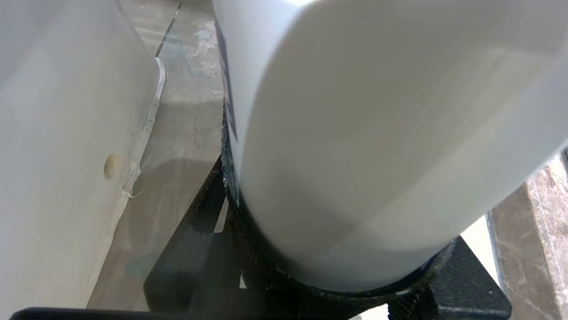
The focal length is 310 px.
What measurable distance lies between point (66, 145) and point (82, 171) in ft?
0.080

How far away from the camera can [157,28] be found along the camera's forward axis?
13.46 inches

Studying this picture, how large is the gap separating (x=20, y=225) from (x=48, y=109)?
0.195 ft

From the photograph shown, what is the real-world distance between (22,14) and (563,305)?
1.268 feet

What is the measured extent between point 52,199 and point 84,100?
0.200ft

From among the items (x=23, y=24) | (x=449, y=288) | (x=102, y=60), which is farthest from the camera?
(x=102, y=60)

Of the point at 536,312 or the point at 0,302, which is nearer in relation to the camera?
the point at 0,302

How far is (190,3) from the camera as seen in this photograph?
0.368 m

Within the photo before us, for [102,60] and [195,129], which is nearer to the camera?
[102,60]

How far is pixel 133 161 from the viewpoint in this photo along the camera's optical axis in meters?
0.264

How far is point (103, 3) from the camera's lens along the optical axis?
0.194m

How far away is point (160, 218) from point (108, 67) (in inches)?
4.78

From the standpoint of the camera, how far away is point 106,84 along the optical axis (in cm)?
21.1

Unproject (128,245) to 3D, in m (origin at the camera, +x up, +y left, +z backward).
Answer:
(-0.067, 0.122, -0.241)

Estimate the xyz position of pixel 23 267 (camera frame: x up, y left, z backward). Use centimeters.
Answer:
(-5.5, 13.4, -15.7)

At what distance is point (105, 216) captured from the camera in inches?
9.09

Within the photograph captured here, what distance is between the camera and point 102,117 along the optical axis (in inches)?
8.31

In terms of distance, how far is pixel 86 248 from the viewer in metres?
0.212

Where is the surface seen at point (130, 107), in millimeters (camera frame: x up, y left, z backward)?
(43, 125, -250)

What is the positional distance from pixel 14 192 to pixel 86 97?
70mm

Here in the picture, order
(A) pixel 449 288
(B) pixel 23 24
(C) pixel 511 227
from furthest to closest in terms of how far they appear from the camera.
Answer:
(C) pixel 511 227 > (B) pixel 23 24 > (A) pixel 449 288

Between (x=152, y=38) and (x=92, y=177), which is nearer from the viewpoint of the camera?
(x=92, y=177)

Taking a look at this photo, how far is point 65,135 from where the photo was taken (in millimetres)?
174
